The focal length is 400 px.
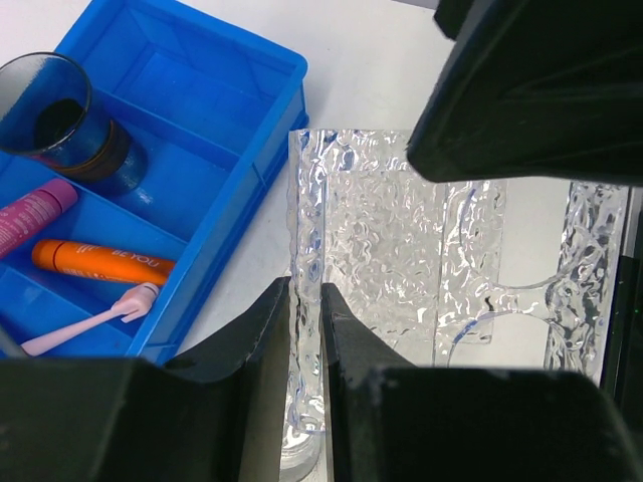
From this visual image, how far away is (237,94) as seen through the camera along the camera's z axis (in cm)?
40.1

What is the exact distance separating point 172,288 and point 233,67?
217mm

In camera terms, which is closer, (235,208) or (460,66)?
(460,66)

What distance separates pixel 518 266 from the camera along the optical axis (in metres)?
0.357

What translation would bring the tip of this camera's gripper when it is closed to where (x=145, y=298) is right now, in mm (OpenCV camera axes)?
(-113, 19, 116)

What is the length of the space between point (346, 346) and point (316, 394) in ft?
0.167

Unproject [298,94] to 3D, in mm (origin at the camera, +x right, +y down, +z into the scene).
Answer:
(-17, -128, 336)

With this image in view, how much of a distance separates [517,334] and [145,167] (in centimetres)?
37.8

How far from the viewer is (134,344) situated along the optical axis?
10.59 inches

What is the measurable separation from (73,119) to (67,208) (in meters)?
0.081

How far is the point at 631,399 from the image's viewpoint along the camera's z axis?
1.054 feet

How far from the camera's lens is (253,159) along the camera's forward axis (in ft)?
0.980

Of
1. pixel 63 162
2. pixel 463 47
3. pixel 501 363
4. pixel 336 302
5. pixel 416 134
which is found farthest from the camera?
pixel 501 363

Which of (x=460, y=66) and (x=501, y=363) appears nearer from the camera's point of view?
(x=460, y=66)

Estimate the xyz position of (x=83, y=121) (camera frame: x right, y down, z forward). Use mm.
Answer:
(-166, -88, 276)

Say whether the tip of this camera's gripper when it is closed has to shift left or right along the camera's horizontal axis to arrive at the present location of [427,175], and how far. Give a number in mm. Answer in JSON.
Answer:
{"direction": "right", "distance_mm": 31}

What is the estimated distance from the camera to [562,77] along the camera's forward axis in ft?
0.205

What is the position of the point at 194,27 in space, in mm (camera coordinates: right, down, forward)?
(-107, -186, 334)

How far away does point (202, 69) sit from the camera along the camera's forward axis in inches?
15.74

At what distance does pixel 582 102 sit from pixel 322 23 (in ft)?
1.358

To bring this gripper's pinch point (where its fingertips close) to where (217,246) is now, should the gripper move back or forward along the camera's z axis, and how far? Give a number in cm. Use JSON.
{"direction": "forward", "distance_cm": 18.6}

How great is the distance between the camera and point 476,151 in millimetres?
83

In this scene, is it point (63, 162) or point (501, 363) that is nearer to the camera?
point (63, 162)

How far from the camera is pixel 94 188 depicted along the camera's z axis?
351 mm

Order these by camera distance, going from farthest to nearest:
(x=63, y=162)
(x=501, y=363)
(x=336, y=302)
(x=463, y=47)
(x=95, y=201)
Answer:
(x=95, y=201) → (x=501, y=363) → (x=63, y=162) → (x=336, y=302) → (x=463, y=47)

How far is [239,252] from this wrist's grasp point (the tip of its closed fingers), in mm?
228

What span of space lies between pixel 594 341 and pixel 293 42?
39.9cm
